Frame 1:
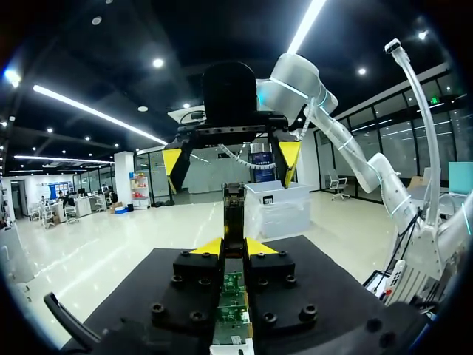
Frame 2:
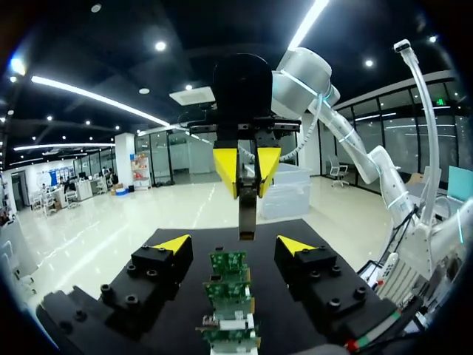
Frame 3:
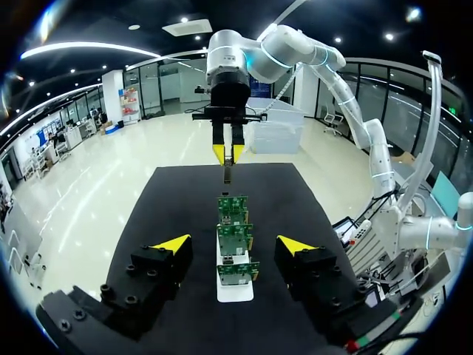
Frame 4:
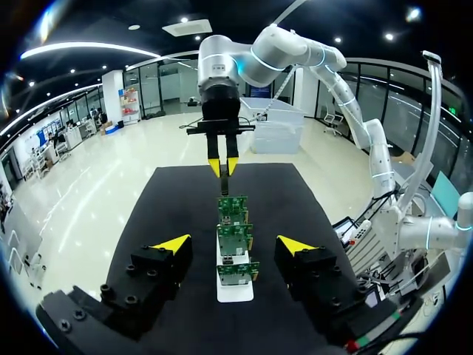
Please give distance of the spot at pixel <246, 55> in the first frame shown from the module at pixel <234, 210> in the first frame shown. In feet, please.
8.2 feet
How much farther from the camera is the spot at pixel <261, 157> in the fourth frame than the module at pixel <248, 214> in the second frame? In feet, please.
7.7 feet
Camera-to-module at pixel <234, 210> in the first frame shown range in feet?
0.3 feet
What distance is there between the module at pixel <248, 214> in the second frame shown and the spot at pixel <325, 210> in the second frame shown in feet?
9.8 feet
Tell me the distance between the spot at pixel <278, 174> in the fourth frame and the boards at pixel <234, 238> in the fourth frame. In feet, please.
1.5 feet
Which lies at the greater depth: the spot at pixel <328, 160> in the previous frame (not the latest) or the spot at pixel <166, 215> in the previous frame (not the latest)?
the spot at pixel <328, 160> in the previous frame (not the latest)
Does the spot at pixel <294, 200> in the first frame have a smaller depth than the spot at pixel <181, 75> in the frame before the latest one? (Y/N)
Y
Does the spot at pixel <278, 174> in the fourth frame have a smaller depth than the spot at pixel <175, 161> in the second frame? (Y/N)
Y
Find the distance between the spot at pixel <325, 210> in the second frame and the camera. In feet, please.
8.4 feet
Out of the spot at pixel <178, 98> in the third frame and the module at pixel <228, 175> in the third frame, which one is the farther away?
the spot at pixel <178, 98> in the third frame
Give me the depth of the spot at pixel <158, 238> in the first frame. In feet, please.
8.4 feet
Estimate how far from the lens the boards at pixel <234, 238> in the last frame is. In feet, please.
0.9 feet
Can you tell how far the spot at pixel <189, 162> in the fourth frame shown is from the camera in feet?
7.6 feet
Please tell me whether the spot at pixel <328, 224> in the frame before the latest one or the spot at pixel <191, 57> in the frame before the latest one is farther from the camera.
the spot at pixel <191, 57> in the frame before the latest one
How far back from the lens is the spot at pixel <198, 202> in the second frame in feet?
11.8 feet
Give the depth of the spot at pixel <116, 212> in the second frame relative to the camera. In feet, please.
9.5 feet
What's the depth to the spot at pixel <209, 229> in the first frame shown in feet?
9.7 feet
